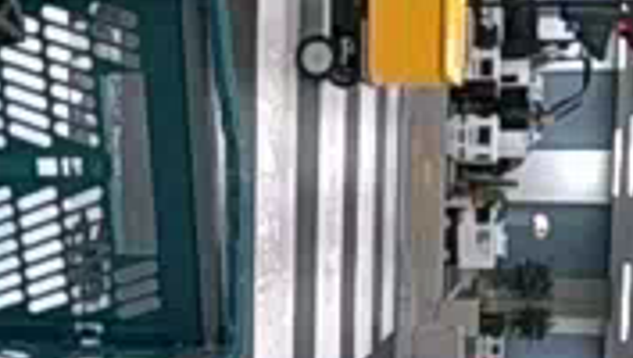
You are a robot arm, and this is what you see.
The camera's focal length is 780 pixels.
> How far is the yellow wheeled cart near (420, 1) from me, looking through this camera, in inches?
The yellow wheeled cart near (420, 1) sits about 138.1 inches away.
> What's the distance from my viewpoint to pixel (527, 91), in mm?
Around 9477 millimeters.
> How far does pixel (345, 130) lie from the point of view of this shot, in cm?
Estimated at 450.3 centimeters.
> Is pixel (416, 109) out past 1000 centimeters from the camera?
No.
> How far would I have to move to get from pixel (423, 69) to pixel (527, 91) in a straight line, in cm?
It's about 624.6 centimeters.
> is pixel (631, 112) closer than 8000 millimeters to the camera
No.
